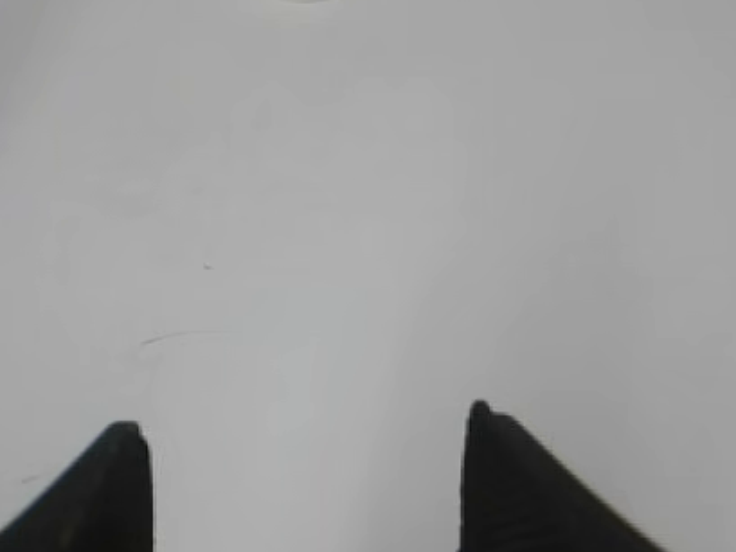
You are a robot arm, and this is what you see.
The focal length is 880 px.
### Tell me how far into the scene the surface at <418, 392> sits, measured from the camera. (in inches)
14.5 in

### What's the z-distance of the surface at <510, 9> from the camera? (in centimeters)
51.7 cm

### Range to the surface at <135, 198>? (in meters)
0.431 m

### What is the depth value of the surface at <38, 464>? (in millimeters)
348 mm

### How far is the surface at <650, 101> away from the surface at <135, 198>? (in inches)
10.6 in

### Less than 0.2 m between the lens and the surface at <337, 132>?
nope

